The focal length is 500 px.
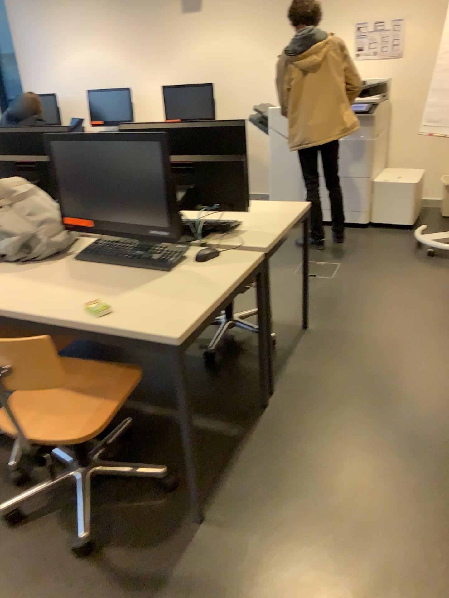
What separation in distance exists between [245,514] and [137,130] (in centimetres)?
141

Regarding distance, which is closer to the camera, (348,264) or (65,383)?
(65,383)

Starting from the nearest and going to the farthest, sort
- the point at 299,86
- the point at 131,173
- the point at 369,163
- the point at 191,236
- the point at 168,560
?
1. the point at 168,560
2. the point at 131,173
3. the point at 191,236
4. the point at 299,86
5. the point at 369,163

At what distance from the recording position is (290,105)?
3582 mm

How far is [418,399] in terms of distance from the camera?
2.18 m

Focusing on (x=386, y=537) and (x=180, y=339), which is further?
(x=386, y=537)

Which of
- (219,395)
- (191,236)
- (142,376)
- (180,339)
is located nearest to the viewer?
(180,339)

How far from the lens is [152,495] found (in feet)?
5.93

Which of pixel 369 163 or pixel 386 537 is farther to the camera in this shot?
pixel 369 163

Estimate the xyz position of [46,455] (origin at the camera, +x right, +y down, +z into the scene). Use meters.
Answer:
(-0.71, 0.66, 2.00)

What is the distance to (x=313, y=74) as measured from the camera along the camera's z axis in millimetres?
3400

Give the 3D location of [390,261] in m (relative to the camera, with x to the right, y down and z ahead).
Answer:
(1.24, -0.23, 3.68)

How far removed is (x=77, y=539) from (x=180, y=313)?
33.4 inches

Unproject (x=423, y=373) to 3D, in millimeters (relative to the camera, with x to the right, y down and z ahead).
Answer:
(946, 385, 2352)

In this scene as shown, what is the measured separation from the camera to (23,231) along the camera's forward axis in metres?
2.02

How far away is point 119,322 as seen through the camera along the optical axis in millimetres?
1510

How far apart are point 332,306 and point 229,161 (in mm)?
1310

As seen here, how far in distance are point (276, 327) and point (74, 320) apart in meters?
1.52

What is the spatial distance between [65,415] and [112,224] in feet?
2.56

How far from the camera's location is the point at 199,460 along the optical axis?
194 centimetres

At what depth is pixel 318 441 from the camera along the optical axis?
200cm

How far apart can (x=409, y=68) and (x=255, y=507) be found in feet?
13.6

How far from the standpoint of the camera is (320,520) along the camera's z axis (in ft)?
5.42
